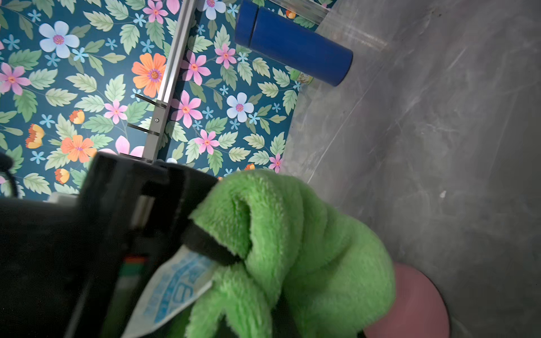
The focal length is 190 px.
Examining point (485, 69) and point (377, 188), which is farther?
point (377, 188)

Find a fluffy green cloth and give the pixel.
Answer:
[292, 248]

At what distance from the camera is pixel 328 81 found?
393 millimetres

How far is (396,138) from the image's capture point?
0.222m

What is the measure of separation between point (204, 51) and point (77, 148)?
450 millimetres

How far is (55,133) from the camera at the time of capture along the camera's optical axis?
0.517 meters

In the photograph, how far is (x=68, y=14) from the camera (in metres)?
0.506

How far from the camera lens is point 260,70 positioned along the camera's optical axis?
2.040 ft

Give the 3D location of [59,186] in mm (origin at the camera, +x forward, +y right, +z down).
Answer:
(525, -564, 43)

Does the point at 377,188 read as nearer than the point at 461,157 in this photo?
No

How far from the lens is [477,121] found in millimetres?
152

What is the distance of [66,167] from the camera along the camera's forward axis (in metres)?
0.526

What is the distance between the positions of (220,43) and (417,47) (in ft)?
1.765

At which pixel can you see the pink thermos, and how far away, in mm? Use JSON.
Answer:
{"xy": [415, 304], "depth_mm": 154}

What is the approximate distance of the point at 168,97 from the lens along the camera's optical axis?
54.1 cm

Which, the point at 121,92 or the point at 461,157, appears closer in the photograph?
the point at 461,157

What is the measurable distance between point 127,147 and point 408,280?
0.664m

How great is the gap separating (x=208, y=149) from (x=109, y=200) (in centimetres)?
56.1

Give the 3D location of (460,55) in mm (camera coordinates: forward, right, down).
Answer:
(177, 187, -100)
